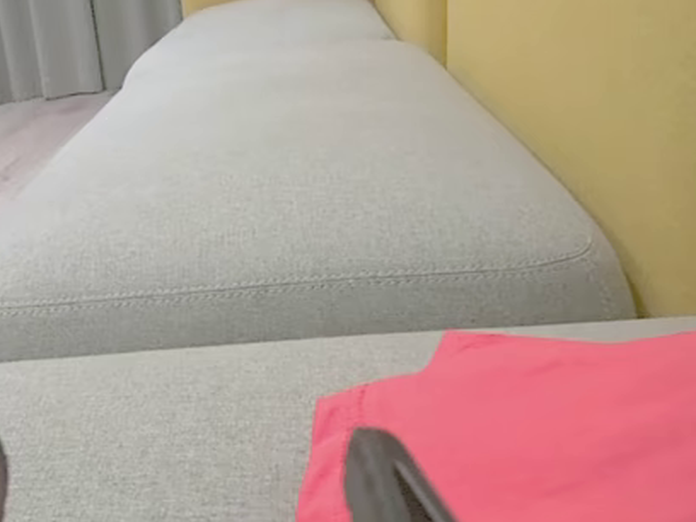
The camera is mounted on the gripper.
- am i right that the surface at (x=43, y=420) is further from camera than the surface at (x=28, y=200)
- no
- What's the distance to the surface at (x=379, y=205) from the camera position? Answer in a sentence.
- From the viewpoint of this photo, the surface at (x=379, y=205) is 70.2cm away.
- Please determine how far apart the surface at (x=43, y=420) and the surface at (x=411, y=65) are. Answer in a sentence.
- The direct distance between the surface at (x=43, y=420) and the surface at (x=411, y=65) works out to 103.7cm.
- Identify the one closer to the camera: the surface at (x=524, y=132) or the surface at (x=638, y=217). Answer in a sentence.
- In the depth comparison of the surface at (x=524, y=132) and the surface at (x=638, y=217), the closer one is the surface at (x=638, y=217).
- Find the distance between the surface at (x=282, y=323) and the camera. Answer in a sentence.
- The scene depth at the surface at (x=282, y=323) is 62.2cm.
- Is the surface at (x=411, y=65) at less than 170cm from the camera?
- yes
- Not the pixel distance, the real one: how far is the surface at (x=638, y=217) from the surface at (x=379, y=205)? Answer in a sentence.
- The surface at (x=638, y=217) and the surface at (x=379, y=205) sit about 18.9cm from each other.
